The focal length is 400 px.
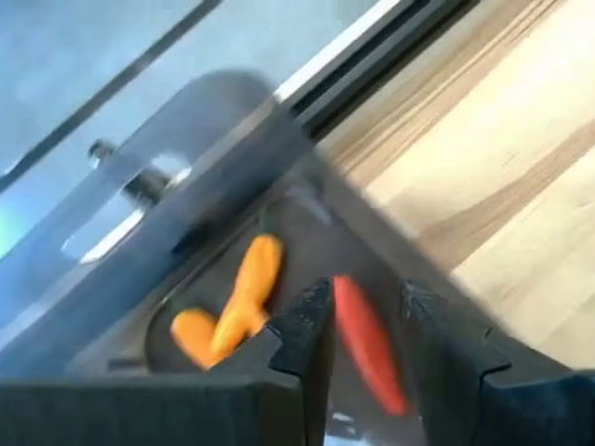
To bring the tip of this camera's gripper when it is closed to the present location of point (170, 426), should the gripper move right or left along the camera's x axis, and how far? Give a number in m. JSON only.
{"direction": "left", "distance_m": 0.031}

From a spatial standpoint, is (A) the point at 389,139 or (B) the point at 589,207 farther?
(A) the point at 389,139

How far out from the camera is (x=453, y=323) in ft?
0.240

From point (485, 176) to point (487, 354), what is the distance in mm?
137

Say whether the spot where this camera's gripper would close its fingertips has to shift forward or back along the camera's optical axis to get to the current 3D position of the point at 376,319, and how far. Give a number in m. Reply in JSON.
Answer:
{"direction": "forward", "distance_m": 0.064}

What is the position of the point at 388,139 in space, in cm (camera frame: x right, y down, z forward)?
(4.6, -4.2, 20.1)

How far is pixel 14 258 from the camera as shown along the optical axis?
0.493ft

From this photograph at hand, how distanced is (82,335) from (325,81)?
0.576 feet

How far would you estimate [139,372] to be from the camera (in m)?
0.203

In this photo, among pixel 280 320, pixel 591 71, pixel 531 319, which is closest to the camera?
pixel 280 320

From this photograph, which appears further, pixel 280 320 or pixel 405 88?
pixel 405 88

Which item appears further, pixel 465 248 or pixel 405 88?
pixel 405 88

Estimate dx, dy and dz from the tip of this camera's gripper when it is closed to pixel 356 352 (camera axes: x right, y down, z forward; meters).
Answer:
(0.004, 0.033, 0.054)

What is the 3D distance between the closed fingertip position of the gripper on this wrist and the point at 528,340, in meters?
0.090

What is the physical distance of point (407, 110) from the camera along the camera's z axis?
0.664 feet

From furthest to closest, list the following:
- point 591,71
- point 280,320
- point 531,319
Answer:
point 591,71, point 531,319, point 280,320

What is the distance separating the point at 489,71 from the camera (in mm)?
194

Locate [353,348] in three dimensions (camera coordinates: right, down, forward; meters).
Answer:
(0.023, 0.052, 0.163)

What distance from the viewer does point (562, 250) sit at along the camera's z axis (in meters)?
0.159

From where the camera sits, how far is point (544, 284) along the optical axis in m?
0.157

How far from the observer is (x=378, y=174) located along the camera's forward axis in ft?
0.647

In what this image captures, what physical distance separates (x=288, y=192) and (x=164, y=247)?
6.5 cm

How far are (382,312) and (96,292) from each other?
0.131 metres

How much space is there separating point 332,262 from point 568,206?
0.350ft

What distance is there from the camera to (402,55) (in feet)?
0.674

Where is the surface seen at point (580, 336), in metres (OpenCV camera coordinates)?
(0.112, 0.045, 0.147)

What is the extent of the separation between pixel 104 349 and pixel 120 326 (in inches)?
0.54
